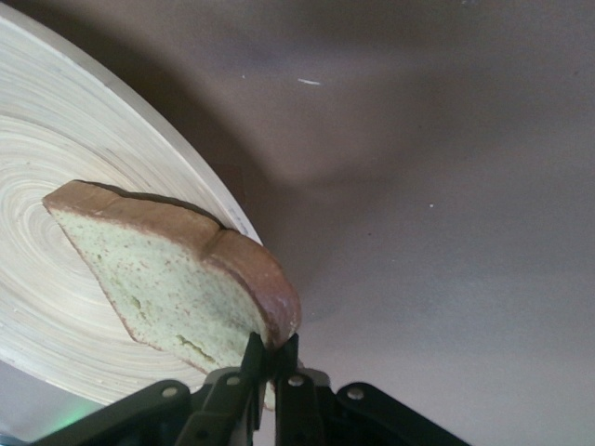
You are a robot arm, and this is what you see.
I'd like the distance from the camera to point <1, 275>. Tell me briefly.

In camera coordinates, point <1, 275> has a depth of 266 millimeters.

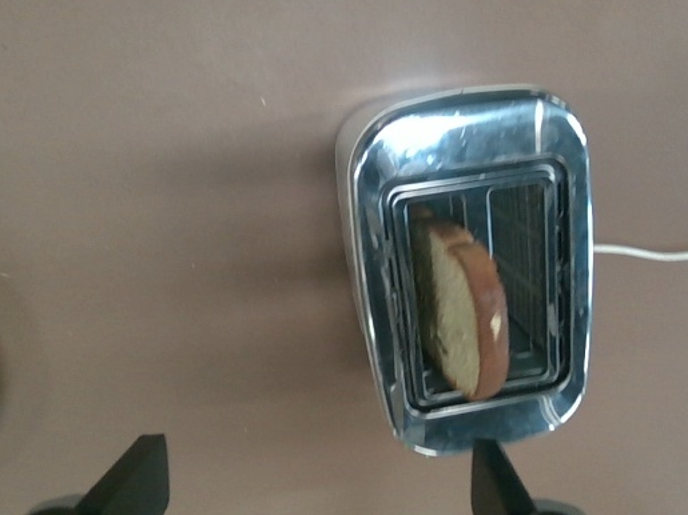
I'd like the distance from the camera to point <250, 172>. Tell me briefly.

In camera coordinates, point <250, 172> has a depth of 482 millimeters.

